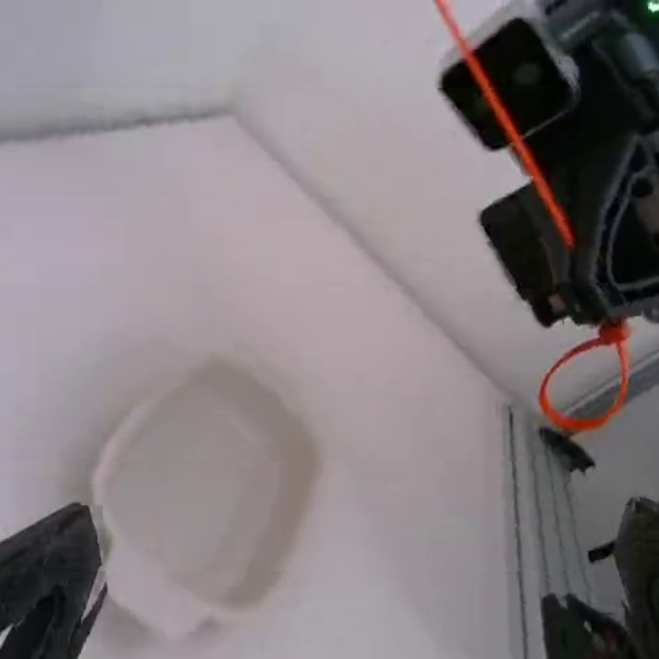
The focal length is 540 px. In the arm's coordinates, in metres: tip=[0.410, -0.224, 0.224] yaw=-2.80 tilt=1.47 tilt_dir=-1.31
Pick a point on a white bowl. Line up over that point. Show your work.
White bowl: at (209, 494)
Going straight down, the gripper lands: below the image
Offset right in the image ≈ 0.060 m
Offset up in the image ≈ 0.198 m
Image right, in the arm's axes = (cos(yaw), sin(yaw)) = (cos(-2.80), sin(-2.80)) = (-0.942, -0.335)
Image up, in the arm's axes = (-sin(yaw), cos(yaw)) = (0.335, -0.942)
Move = offset right · image right + offset up · image up = 0.060 · (-0.942, -0.335) + 0.198 · (0.335, -0.942) = (0.010, -0.207) m
New position = tip + move = (0.410, -0.224) + (0.010, -0.207) = (0.420, -0.431) m
Distance to move = √(0.010² + (-0.207)²) = 0.207 m
Lined up to begin with (within 0.02 m)? 0.207 ≥ 0.02, so no
